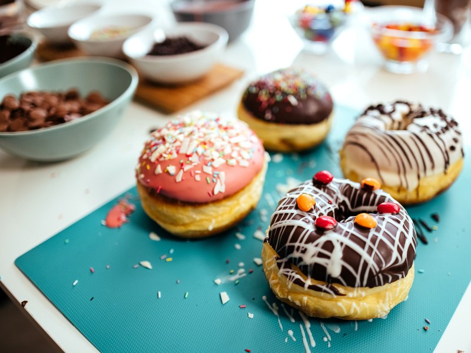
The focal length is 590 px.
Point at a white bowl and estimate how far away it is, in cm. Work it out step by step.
Pixel: (178, 61)
Edges: (129, 60), (226, 43)
Size in pixels = √((226 - 129)² + (60 - 43)²) = 98 px
Physical size ≈ 11.6 cm
Distance from the camera = focal length · physical size / size in pixels = 590 · 11.6 / 98 = 69.8 cm
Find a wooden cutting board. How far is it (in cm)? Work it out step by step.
Pixel: (154, 90)
Edges: (37, 58), (241, 76)
Size in pixels = √((241 - 37)² + (76 - 58)²) = 205 px
Physical size ≈ 24.4 cm
Distance from the camera = focal length · physical size / size in pixels = 590 · 24.4 / 205 = 70.2 cm
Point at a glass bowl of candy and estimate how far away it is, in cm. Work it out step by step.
Pixel: (406, 36)
Edges: (370, 32), (450, 37)
Size in pixels = √((450 - 370)² + (37 - 32)²) = 80 px
Physical size ≈ 10.0 cm
Distance from the camera = focal length · physical size / size in pixels = 590 · 10.0 / 80 = 73.8 cm
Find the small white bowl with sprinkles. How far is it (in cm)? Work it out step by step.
Pixel: (106, 33)
Edges: (72, 40), (152, 22)
Size in pixels = √((152 - 72)² + (40 - 22)²) = 82 px
Physical size ≈ 10.7 cm
Distance from the camera = focal length · physical size / size in pixels = 590 · 10.7 / 82 = 77.0 cm
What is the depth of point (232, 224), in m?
0.542
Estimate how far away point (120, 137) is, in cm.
65.6
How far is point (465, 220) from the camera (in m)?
0.544
